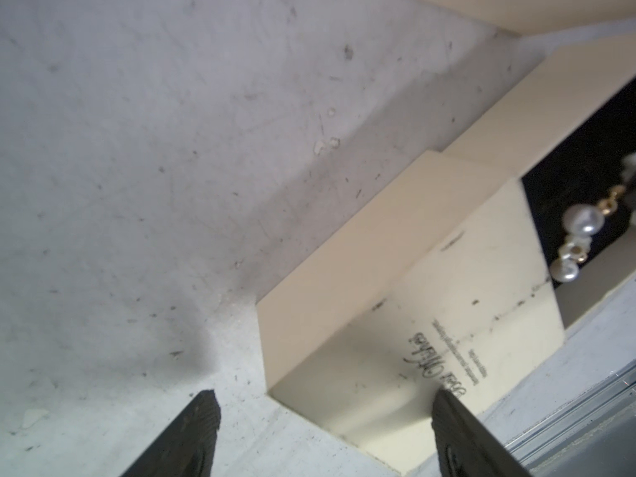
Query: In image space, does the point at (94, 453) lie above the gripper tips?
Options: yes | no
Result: no
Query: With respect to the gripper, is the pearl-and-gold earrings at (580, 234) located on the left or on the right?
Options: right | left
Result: right
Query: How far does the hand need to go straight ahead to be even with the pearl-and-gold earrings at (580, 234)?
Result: 1.5 cm.
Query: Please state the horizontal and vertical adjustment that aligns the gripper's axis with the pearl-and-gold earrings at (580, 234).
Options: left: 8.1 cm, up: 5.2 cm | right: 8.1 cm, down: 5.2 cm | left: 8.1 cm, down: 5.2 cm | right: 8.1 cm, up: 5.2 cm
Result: right: 8.1 cm, up: 5.2 cm
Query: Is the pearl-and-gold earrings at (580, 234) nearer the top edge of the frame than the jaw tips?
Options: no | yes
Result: yes
